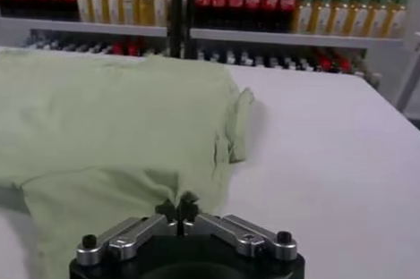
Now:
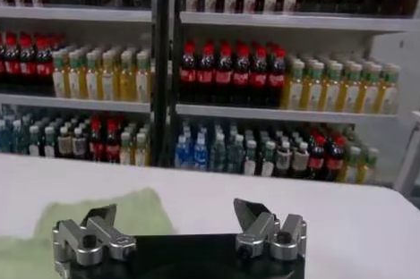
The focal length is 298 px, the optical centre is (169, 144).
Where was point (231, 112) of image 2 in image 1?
[243, 36]
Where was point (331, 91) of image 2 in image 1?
[340, 15]
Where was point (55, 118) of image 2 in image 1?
[80, 44]
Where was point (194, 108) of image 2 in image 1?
[208, 32]
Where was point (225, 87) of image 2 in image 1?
[237, 11]
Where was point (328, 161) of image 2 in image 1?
hidden
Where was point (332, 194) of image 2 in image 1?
[305, 77]
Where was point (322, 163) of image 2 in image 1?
hidden
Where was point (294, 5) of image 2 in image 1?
out of view
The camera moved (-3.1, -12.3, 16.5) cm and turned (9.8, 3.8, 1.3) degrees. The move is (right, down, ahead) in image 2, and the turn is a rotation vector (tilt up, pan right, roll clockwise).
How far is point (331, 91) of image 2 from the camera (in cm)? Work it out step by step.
Same point in image 1: (340, 15)
Lens distortion: small
Corrected for the turn = (340, 15) rotated by (-9.8, -3.8, -1.3) degrees = (304, 72)
Parallax in x = 304 - 331 = -27 px
Pixels from centre = 304 - 169 = 135 px
Depth = (focal length · move right - pixels from centre · move ahead) / parallax = (298 · (-3.1) - 135 · 16.5) / (-27) = (-923.8 - 2227.5) / (-27) = -3151.3 / (-27) = 116.7 cm
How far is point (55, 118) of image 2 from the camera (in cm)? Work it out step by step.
Same point in image 1: (80, 44)
Lens distortion: small
Corrected for the turn = (80, 44) rotated by (-9.8, -3.8, -1.3) degrees = (60, 99)
Parallax in y = 99 - 118 = -19 px
Pixels from centre = 99 - 144 = -45 px
Depth = (focal length · move down - pixels from centre · move ahead) / parallax = (298 · (-12.3) - (-45) · 16.5) / (-19) = (-3665.4 - (-742.5)) / (-19) = -2922.9 / (-19) = 153.8 cm
